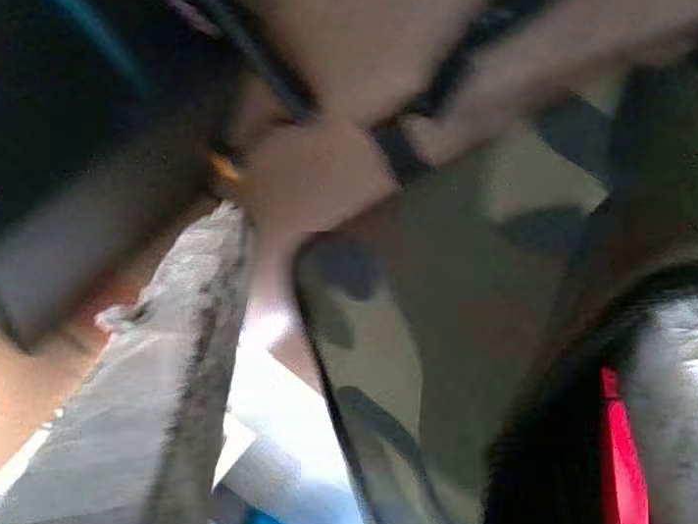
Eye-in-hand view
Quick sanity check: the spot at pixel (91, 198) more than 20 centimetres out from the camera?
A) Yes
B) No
A
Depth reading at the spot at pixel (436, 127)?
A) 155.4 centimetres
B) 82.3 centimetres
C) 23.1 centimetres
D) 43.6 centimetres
D
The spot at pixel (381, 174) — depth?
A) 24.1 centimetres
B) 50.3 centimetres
B
